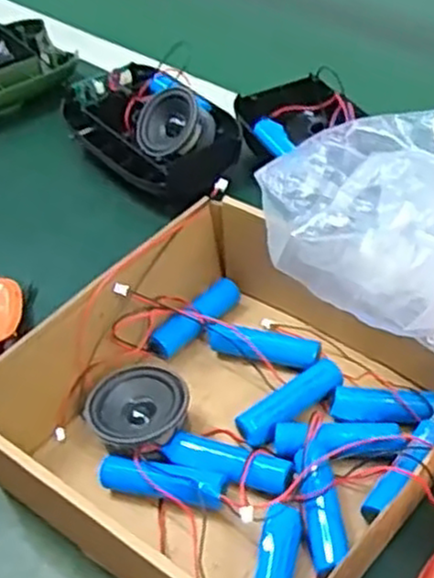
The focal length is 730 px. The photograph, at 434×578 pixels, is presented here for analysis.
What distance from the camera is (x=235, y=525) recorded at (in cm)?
36.1

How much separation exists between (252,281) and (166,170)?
4.81 inches

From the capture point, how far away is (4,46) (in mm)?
765

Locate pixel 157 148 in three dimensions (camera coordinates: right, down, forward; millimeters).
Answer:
(-42, -102, 581)

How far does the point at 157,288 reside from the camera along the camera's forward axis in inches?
17.51

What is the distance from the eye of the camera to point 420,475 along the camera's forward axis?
311 mm

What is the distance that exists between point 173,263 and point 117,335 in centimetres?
6.0

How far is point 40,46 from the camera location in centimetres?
76.5

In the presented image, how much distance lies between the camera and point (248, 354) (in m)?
0.42

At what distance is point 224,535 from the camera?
14.04 inches

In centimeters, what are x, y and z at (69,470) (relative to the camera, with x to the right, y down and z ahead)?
(-8.3, 10.3, 40.8)

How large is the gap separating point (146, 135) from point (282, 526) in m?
0.35

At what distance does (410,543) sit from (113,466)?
160 millimetres

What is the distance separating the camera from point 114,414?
400 millimetres

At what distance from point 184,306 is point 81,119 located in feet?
0.82

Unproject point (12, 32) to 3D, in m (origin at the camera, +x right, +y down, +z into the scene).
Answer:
(-0.192, -0.238, 0.769)

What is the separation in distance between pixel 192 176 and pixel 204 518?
0.955ft

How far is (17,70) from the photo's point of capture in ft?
2.31
